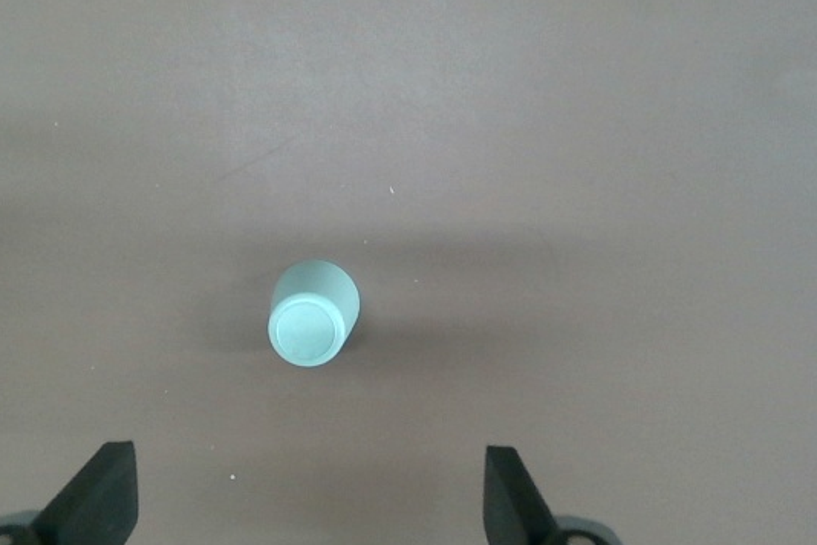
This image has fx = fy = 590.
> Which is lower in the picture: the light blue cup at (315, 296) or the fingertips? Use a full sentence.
The fingertips are lower in the picture.
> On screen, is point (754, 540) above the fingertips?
No.
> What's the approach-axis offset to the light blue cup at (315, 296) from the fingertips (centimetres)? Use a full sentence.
The approach-axis offset between the TCP and the light blue cup at (315, 296) is 26.7 centimetres.
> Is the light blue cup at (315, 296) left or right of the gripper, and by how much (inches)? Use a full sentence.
The sideways correction needed to align the end effector with the light blue cup at (315, 296) is 0.6 inches to the left.
